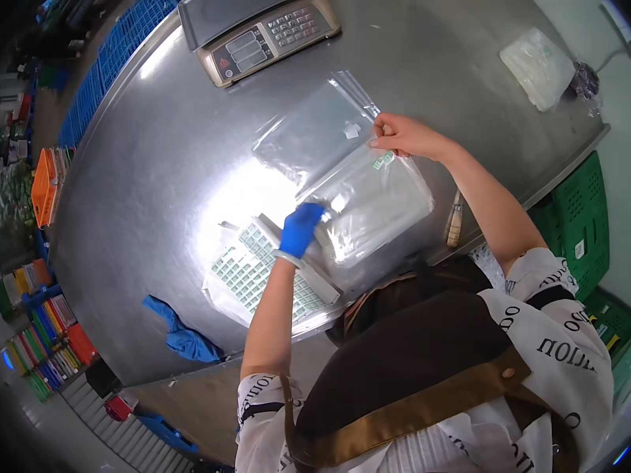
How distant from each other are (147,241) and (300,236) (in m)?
0.475

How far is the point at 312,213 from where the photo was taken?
43.6 centimetres

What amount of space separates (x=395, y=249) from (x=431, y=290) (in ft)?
0.555

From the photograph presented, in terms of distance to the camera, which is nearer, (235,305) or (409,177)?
(409,177)

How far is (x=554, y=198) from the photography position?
37.6 cm

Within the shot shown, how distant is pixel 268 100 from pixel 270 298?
405 millimetres

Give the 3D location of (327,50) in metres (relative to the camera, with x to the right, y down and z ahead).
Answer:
(0.022, -0.410, 0.419)

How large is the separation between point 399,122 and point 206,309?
0.636 metres

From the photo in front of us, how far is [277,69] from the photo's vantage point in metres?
0.443

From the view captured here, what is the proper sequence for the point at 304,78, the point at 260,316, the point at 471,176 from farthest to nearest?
the point at 304,78, the point at 260,316, the point at 471,176

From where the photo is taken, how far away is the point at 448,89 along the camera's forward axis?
15.34 inches

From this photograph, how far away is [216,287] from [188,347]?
0.253 m

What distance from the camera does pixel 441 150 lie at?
306 mm

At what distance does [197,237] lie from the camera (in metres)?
0.554

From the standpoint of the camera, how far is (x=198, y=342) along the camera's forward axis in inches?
24.08

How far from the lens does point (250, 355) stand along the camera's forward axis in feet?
1.168

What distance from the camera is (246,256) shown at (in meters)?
0.542

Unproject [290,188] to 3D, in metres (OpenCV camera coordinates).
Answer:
(-0.053, -0.102, 0.505)

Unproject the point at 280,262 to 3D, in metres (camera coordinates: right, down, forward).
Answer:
(-0.060, 0.045, 0.417)

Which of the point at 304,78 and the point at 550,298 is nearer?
the point at 550,298

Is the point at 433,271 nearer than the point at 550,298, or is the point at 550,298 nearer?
the point at 550,298

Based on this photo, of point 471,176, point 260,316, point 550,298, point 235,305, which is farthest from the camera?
point 235,305

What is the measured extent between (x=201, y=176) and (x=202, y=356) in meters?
0.517
